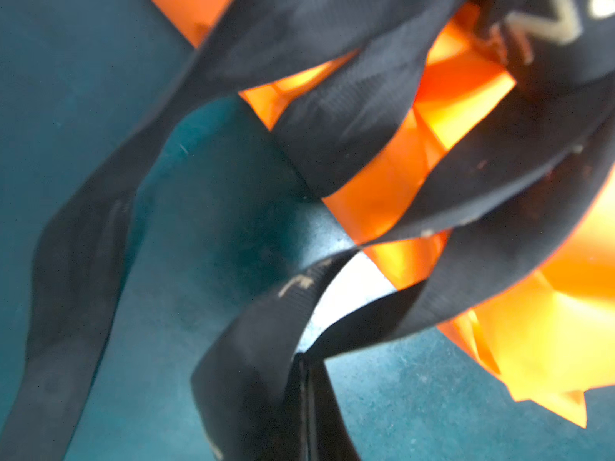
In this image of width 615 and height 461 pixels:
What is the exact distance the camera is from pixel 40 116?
0.272ft

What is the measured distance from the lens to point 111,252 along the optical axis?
96 millimetres

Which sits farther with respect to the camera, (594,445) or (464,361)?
(594,445)

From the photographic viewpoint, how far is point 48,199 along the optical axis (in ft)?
0.291

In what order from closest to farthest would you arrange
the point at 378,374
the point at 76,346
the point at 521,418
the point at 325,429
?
1. the point at 325,429
2. the point at 76,346
3. the point at 378,374
4. the point at 521,418

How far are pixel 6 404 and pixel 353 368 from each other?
144 millimetres

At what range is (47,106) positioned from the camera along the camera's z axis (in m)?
0.082

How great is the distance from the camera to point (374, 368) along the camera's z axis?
0.129 metres

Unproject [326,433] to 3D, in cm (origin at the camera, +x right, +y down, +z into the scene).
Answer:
(0.4, 4.4, 6.1)

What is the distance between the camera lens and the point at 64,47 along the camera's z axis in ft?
0.261

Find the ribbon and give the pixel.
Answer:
(340,119)

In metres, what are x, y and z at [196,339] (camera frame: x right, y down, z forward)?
(-0.047, 0.043, 0.110)

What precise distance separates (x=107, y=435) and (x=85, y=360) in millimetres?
37

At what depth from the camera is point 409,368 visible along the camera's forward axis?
133 mm

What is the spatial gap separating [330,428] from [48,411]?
0.393 ft

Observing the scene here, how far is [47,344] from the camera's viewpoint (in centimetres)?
9.9

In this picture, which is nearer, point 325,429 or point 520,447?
point 325,429

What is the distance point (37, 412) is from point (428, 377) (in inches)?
6.84
